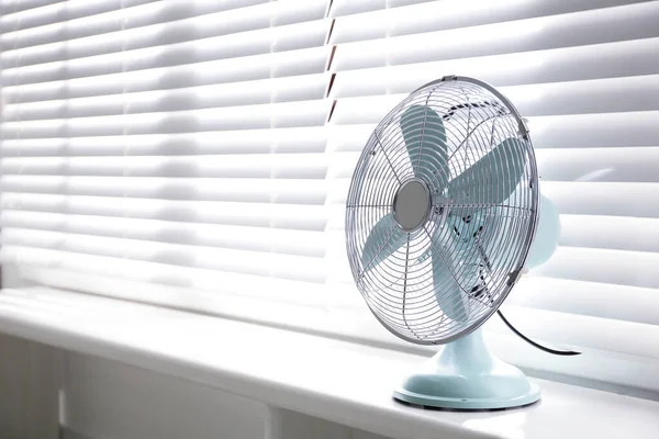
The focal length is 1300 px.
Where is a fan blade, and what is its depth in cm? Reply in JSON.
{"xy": [460, 263], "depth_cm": 156.3}
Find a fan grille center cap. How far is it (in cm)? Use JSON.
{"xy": [412, 204], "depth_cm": 160.3}
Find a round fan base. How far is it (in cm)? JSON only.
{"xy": [468, 380], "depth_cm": 160.6}
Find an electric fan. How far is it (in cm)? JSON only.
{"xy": [448, 234], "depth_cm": 157.0}
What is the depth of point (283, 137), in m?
2.144
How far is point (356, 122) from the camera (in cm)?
199.8
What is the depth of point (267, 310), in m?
2.236
